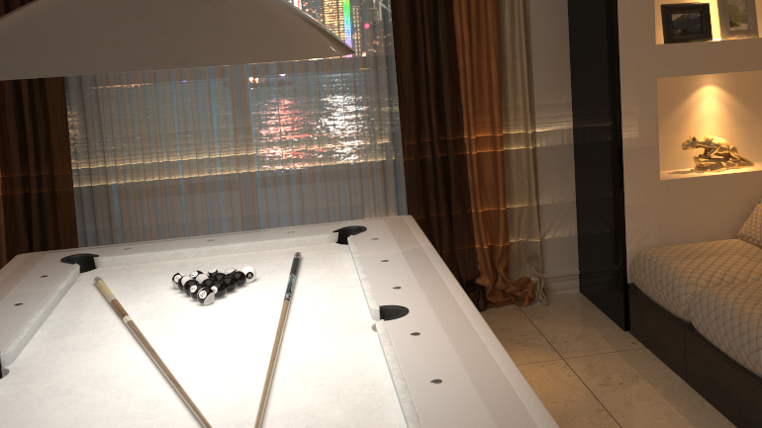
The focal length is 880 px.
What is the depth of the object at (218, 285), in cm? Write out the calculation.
Opposite edges: (172, 280), (255, 275)
True span ≈ 29.1 cm
Span in pixels = sqrt((255 - 172)^2 + (280 - 275)^2) = 83 px
Distance from the camera = focal length * true span / span in pixels = 880 * 29.1 / 83 = 308.5 cm
